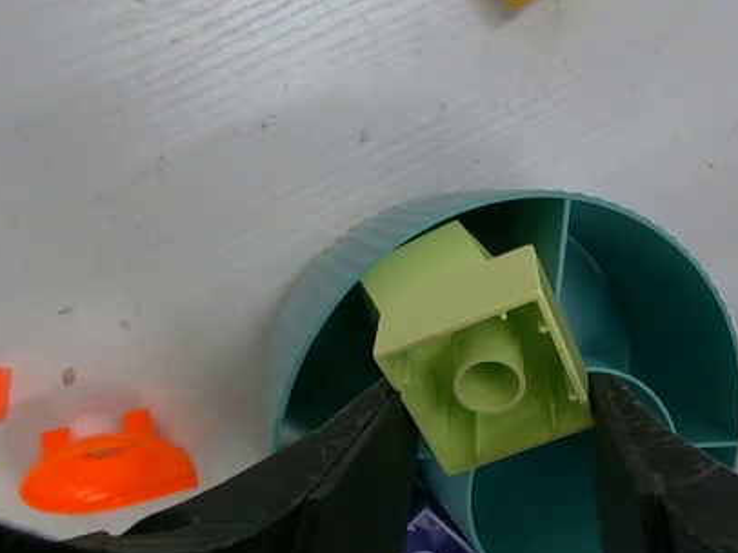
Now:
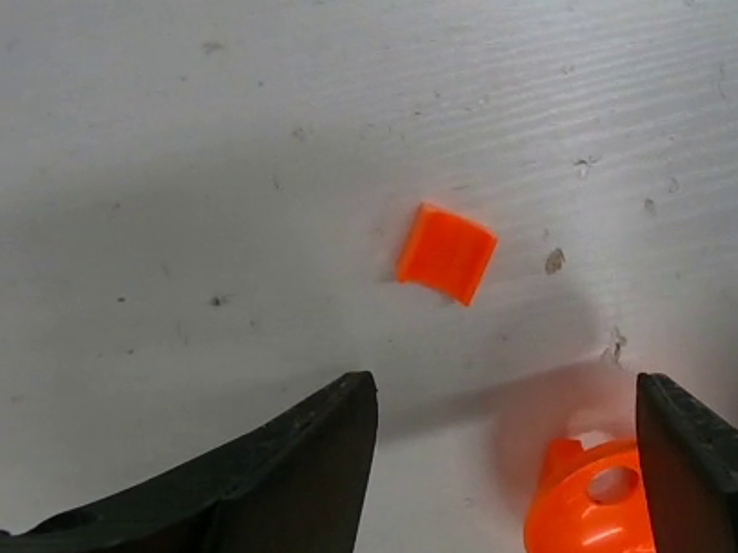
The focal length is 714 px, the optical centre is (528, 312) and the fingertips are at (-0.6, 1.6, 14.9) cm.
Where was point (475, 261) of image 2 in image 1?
[0, 389]
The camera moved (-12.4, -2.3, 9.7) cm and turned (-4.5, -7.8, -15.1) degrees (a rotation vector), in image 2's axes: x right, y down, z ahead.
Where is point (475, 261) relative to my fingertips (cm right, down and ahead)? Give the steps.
In image 1: (0, 389)
Lens distortion: small
With the camera's turn undone = (0, 389) rotated by (4.5, 7.8, 15.1) degrees = (141, 213)
Parallax in x = 141 − 475 = -334 px
Pixels from centre = 141 − 528 = -387 px
Depth = (focal length × move right − pixels from centre × move ahead) / parallax = (714 × (-12.4) − (-387) × 9.7) / (-334) = (-8853.6 − (-3753.9)) / (-334) = -5099.7 / (-334) = 15.3 cm
Right of the camera = (x − centre x) × depth / focal length = (475 − 528) × 15.3 / 714 = -1.1 cm
Down from the camera = (y − centre y) × depth / focal length = (261 − 312) × 15.3 / 714 = -1.1 cm
From the fingertips = (right, down, depth) − fingertips = (-1.1, -1.1, 15.3) − (-0.6, 1.6, 14.9) = (-0.5, -2.7, 0.4) cm
Would closing now pinch that exact spot? no
